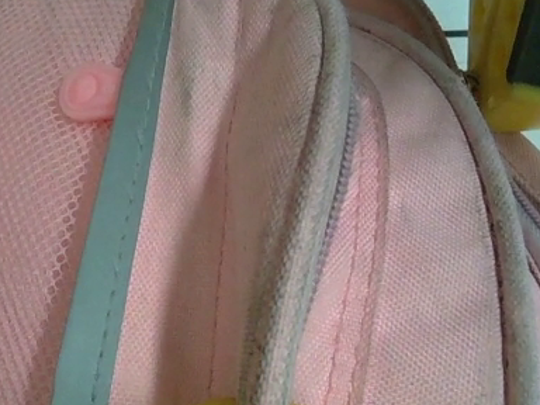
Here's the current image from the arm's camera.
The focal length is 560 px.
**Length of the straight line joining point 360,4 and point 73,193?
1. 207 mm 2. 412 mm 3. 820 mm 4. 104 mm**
4

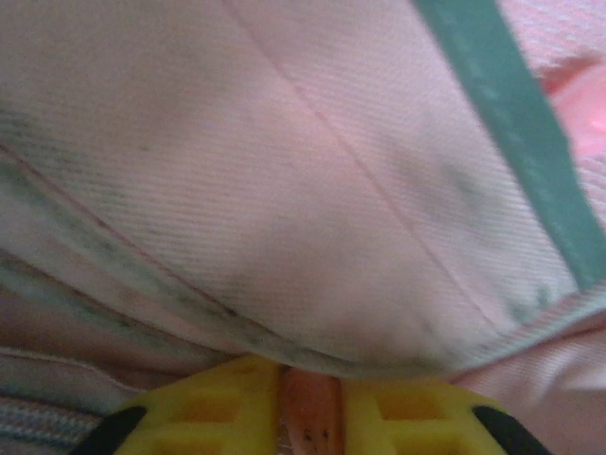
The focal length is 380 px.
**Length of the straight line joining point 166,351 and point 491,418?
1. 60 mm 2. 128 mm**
1

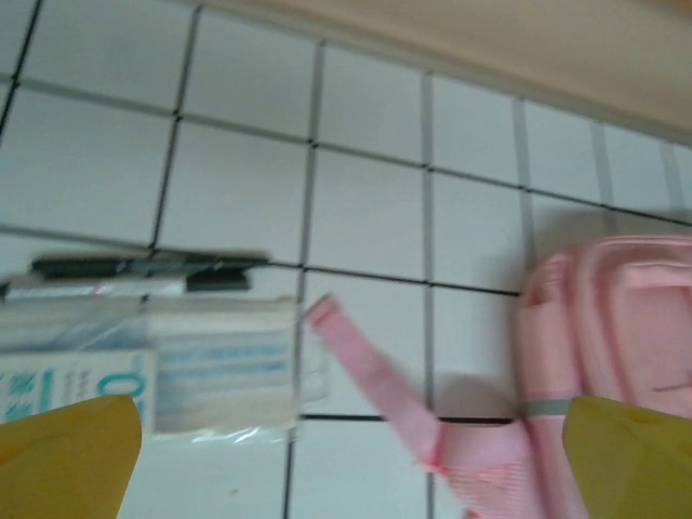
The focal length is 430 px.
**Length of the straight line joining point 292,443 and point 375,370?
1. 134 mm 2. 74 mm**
2

